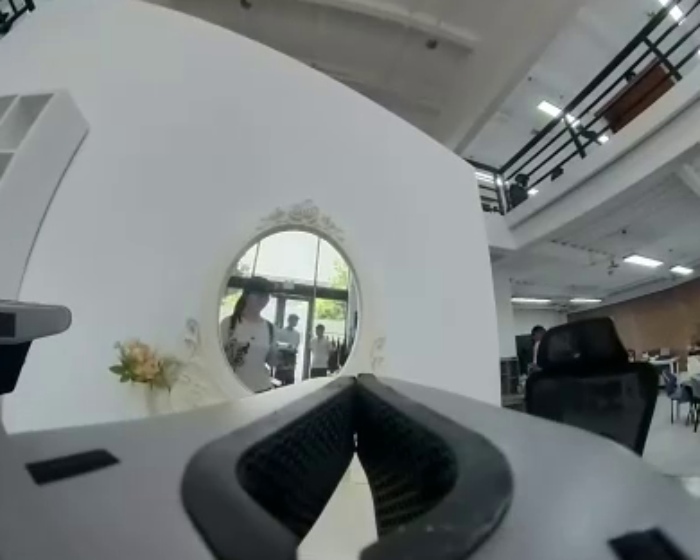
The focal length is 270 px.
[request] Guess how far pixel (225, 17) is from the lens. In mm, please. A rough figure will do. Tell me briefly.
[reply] That's 2787 mm.
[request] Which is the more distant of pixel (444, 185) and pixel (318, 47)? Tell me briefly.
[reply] My answer is pixel (318, 47).
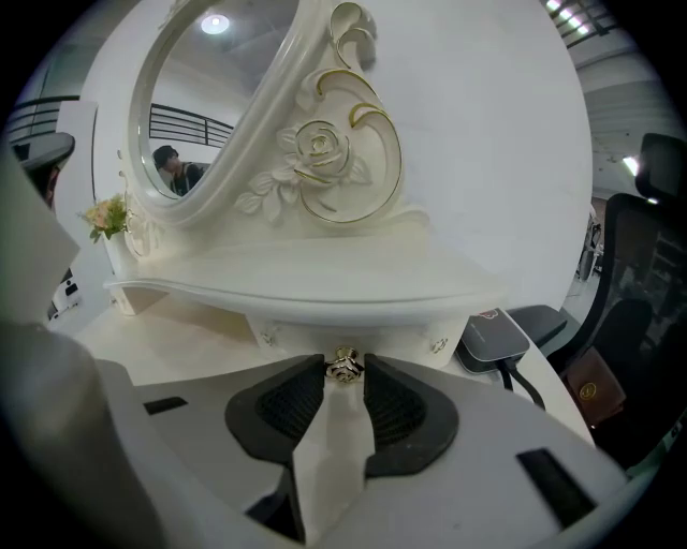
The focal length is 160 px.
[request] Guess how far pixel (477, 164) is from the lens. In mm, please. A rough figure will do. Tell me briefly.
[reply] That's 151 mm.
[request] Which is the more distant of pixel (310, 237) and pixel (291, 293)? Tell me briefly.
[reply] My answer is pixel (310, 237).
